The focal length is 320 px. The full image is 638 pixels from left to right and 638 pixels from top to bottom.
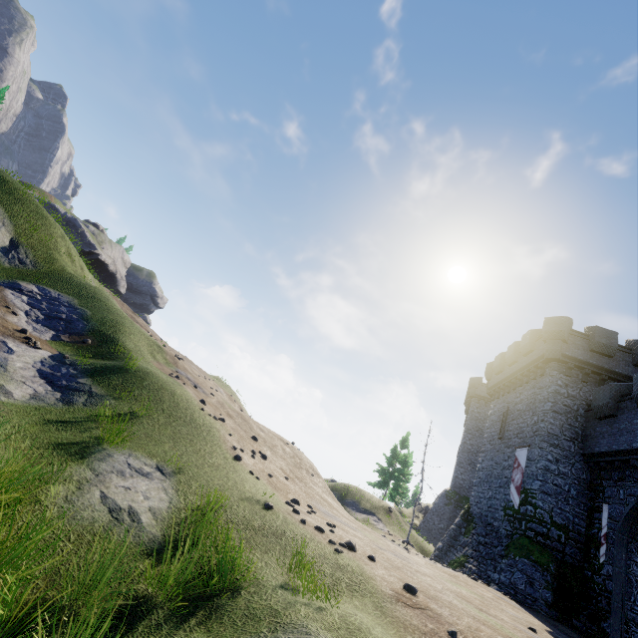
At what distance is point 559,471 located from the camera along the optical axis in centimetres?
1875

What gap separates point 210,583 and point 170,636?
0.81 meters

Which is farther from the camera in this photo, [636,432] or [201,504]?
[636,432]

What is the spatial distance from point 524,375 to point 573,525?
10.0 m

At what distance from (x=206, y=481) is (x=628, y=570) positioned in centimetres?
1975

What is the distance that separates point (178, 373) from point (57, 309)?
19.6ft

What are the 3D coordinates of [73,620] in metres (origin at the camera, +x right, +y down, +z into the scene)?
(-2.74, 3.36, 3.56)

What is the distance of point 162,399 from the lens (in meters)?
11.2

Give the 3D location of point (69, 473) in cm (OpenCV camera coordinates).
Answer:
(-453, 279, 579)

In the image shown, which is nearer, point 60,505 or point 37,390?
point 60,505

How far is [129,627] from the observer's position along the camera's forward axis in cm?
374

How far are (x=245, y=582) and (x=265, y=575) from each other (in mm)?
395

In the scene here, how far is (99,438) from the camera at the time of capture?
737cm

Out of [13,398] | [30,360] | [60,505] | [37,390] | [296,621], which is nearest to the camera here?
[296,621]

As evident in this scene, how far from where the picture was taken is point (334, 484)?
32.1m

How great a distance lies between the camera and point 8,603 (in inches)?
131

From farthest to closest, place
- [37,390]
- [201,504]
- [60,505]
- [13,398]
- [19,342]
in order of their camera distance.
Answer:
[19,342] > [37,390] > [13,398] > [201,504] > [60,505]

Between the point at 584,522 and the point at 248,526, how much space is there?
2055 cm

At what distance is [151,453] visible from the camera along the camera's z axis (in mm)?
7875

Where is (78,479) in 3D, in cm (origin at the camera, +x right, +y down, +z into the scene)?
(-433, 290, 574)

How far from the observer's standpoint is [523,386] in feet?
80.8

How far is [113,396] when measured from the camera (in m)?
9.75

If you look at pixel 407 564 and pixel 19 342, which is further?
pixel 19 342
